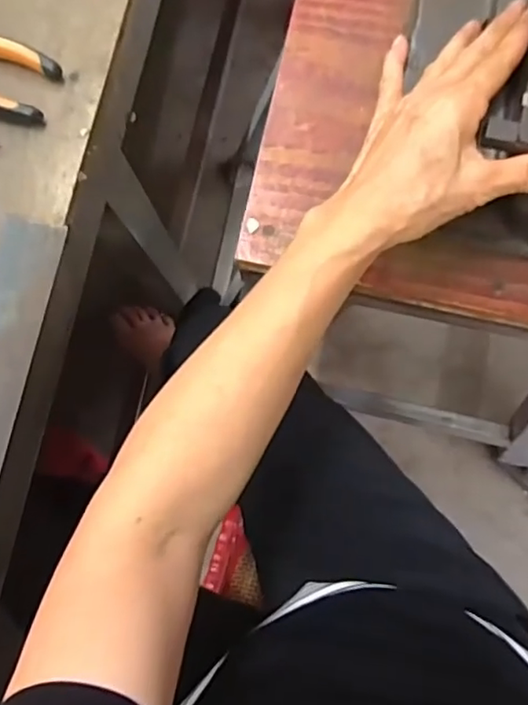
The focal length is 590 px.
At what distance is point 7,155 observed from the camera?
42.6cm

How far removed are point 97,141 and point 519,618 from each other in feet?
1.765

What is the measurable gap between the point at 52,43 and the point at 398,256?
0.993 ft

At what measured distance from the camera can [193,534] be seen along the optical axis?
32.1cm

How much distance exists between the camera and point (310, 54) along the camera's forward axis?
47.3 cm

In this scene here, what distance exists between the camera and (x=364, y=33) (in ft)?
1.543

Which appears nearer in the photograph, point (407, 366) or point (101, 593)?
point (101, 593)

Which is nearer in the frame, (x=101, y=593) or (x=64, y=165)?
(x=101, y=593)

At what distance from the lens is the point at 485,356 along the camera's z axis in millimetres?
1073

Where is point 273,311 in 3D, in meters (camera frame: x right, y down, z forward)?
(0.005, -0.024, 0.322)

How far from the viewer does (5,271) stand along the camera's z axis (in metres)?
0.411

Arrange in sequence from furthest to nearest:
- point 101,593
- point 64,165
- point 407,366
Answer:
1. point 407,366
2. point 64,165
3. point 101,593

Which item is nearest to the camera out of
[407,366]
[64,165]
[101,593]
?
[101,593]

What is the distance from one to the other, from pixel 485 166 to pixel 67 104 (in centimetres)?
29.9

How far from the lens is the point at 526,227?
0.384 metres

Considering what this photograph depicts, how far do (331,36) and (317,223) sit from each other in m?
0.228

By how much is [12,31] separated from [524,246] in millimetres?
408

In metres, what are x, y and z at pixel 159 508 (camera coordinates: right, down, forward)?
(-0.055, 0.081, 0.309)

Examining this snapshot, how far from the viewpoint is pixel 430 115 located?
0.317m

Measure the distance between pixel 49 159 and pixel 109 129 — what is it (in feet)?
0.198

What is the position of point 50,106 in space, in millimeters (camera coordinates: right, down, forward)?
(-157, -182, 428)

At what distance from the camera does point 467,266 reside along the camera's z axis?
438 mm
